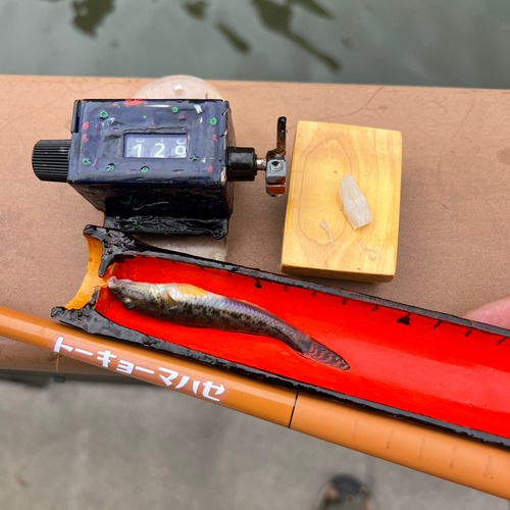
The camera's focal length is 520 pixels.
Input: Width across the wooden block near [322, 203], please. Measure in cm. A rough figure will do. Don't use digits.
Output: Four centimetres.
Input: Need the small goby fish near [216, 315]'s length. Measure in cm. A rough figure will do. Don't use digits.
Output: Nine centimetres.
Input: How long is the black measuring device in reality, in cm? A rough figure will do. Don't use digits.
Output: Eight centimetres.
Input: What's the grasp width for the small goby fish near [216, 315], in cm? A rough figure will do. Don't use digits.
Output: One centimetre.
Input: Work out how far the black measuring device near [158, 162] is from the small goby fish near [216, 315]. Measure in cm. A rough figure will do. Don't use digits.
Output: Five centimetres.
